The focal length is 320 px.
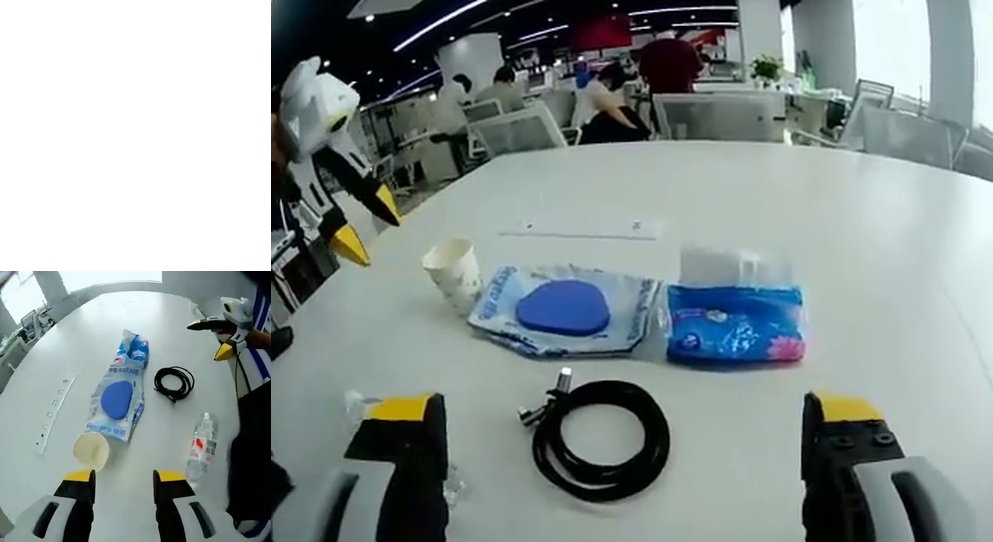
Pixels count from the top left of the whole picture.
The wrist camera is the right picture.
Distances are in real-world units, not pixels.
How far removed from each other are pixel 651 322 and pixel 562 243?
9.30 inches

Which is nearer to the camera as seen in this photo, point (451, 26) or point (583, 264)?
point (583, 264)

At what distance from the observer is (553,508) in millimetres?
193

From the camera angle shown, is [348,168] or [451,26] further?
[451,26]

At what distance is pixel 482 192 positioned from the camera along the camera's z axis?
0.80m

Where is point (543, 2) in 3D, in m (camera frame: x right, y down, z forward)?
(-1.404, -4.431, 3.735)

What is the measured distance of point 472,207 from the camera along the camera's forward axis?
0.72 metres

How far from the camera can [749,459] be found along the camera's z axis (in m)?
0.21

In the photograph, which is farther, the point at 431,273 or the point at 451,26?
the point at 451,26

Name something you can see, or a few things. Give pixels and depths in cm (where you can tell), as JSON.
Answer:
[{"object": "cup", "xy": [452, 274], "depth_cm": 34.4}, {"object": "cable coil", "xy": [600, 437]}]

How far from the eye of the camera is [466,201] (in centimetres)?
77.0

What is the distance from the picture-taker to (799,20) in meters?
3.56

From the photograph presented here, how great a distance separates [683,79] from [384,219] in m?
2.87

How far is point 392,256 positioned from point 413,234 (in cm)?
9.8

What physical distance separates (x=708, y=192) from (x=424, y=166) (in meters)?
4.62

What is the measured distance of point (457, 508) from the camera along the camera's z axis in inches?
7.22

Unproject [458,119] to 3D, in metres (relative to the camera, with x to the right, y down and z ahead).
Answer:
(-1.860, -1.626, 2.809)

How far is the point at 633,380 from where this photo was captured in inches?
11.53
